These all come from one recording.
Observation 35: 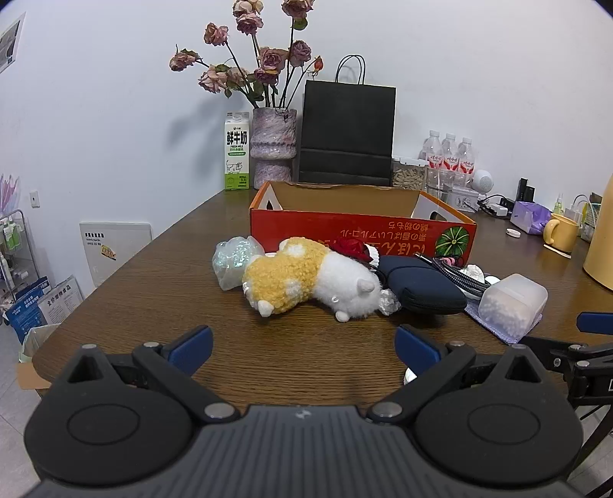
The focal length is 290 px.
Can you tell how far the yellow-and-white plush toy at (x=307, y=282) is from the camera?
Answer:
About 0.280 metres from the camera.
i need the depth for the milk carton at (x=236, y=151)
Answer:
I'd estimate 0.783 metres.
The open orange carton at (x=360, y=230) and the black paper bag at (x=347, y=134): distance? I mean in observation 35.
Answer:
0.475 metres or so.
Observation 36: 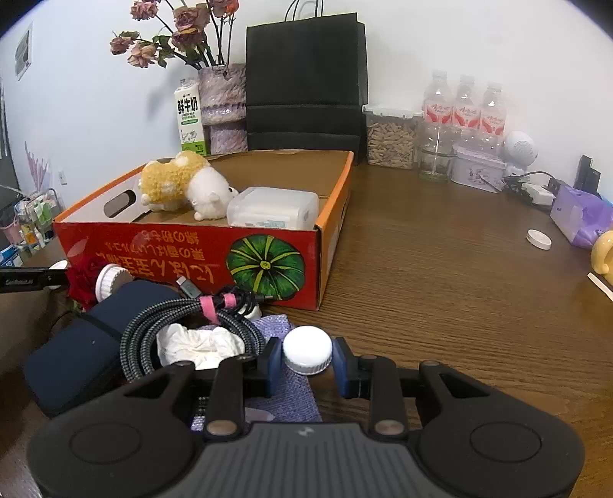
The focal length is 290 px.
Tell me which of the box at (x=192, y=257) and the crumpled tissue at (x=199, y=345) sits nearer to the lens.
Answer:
It looks like the crumpled tissue is nearer.
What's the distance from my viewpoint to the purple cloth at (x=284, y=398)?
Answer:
Somewhere near 0.150 metres.
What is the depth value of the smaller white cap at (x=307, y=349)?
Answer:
I'd say 0.141 metres.
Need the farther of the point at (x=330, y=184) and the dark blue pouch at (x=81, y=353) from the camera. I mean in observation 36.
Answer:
The point at (x=330, y=184) is further.
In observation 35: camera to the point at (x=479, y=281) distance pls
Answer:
The point at (x=479, y=281) sits about 0.290 metres away.
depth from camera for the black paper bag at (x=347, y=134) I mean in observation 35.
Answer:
Its depth is about 0.736 metres.
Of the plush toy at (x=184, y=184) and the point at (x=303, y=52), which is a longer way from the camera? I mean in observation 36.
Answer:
The point at (x=303, y=52), it's more distant.
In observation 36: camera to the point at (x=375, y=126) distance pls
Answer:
About 0.495 metres from the camera.
